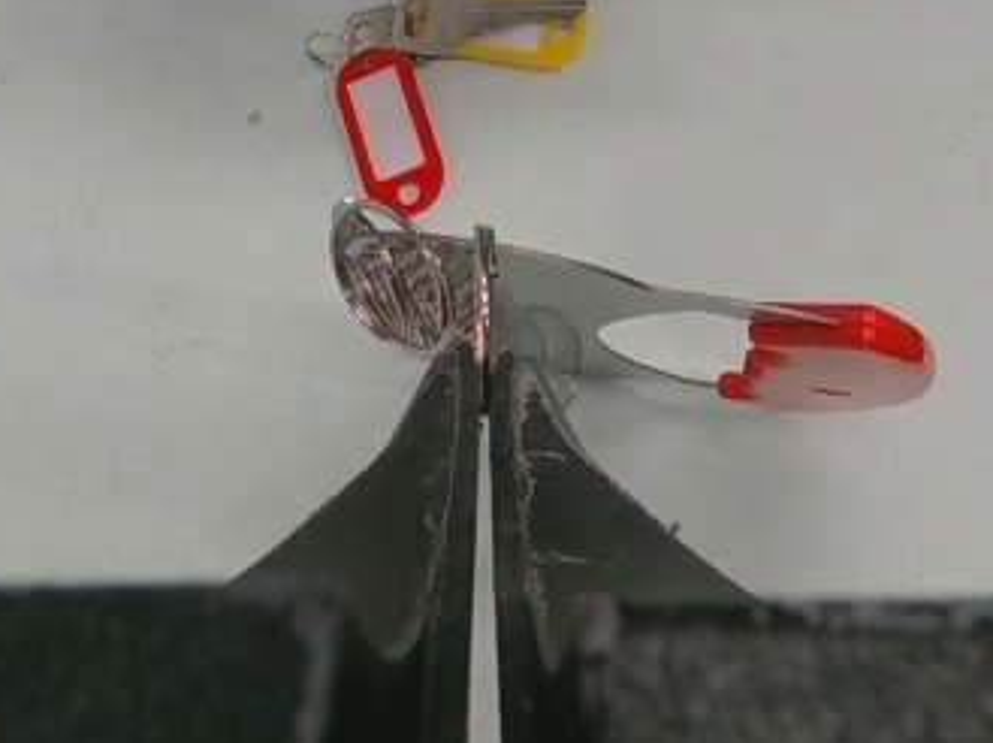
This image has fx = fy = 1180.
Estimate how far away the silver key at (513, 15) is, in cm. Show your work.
Real size ≈ 5.0 cm
Opposite edges: (399, 15), (584, 15)
Size in pixels = 584 - 399 = 185 px
Distance from the camera = focal length * real size / size in pixels = 1180 * 5.0 / 185 = 31.9 cm
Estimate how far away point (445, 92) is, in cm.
31.7
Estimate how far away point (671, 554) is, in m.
0.087
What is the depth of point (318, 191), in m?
0.318
